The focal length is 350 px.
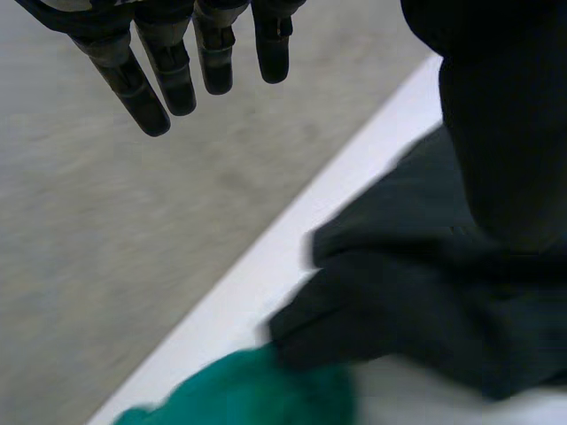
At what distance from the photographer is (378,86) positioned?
74.5 cm

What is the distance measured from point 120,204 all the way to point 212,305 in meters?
0.195

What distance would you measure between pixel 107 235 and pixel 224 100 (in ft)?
0.904

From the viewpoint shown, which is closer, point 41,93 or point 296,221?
point 41,93

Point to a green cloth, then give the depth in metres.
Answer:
(258, 389), 0.268 metres

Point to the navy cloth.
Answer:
(444, 311)

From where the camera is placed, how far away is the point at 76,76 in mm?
457

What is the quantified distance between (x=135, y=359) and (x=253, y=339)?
23.2cm

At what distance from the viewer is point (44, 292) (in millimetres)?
441

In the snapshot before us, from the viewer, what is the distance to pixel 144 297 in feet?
1.658

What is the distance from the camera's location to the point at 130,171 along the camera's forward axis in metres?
0.493

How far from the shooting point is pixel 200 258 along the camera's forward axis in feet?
1.802

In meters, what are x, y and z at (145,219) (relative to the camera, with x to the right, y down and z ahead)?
(-0.202, 0.005, 0.505)

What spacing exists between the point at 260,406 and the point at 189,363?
205mm

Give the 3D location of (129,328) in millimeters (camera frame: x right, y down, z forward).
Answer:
(-221, 163, 495)

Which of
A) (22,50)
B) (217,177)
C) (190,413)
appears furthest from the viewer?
(217,177)

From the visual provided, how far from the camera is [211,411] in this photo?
0.283 meters

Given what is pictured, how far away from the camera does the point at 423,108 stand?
589 millimetres

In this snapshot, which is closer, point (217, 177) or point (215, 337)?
point (215, 337)
